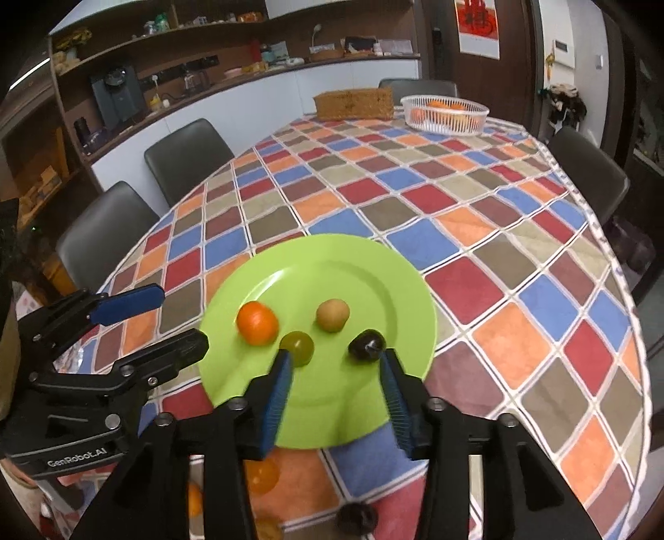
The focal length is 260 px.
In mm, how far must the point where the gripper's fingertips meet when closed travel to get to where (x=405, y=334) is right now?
90

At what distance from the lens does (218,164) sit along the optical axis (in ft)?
3.12

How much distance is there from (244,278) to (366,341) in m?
0.15

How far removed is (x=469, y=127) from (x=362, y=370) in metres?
0.69

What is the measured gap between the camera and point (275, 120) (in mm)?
1373

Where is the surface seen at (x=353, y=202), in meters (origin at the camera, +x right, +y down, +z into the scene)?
(0.025, -0.123, 0.362)

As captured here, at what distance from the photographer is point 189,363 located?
111mm

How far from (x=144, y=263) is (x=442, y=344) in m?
0.48

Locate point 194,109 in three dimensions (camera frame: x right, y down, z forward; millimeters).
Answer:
(-667, -833, 849)

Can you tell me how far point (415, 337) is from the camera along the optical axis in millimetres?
195

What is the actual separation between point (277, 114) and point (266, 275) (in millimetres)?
1590

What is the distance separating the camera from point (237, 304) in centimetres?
25.1

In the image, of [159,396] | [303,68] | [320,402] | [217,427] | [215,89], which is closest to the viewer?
[217,427]

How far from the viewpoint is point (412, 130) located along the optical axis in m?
0.58

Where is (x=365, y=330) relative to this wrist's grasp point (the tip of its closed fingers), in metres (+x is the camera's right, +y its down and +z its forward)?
(0.022, -0.002, 0.073)

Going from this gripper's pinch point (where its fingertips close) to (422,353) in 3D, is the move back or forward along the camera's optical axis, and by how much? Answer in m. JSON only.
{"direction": "forward", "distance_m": 0.054}

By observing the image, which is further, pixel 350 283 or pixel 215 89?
pixel 215 89

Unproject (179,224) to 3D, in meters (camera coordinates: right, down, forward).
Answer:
(-0.312, -0.122, 0.430)

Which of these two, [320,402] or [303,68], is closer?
[320,402]

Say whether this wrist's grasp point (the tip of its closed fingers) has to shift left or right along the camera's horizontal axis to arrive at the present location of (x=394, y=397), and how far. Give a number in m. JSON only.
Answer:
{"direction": "right", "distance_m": 0.022}

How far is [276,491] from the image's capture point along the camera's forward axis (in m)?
0.14

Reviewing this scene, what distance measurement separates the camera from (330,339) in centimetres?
22.0

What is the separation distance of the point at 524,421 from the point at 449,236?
223 mm

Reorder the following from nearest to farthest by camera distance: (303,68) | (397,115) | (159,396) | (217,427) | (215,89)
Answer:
(217,427)
(159,396)
(397,115)
(215,89)
(303,68)

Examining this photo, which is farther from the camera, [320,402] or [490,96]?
[490,96]

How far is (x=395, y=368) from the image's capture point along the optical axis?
4.05 inches

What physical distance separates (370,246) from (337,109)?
0.69m
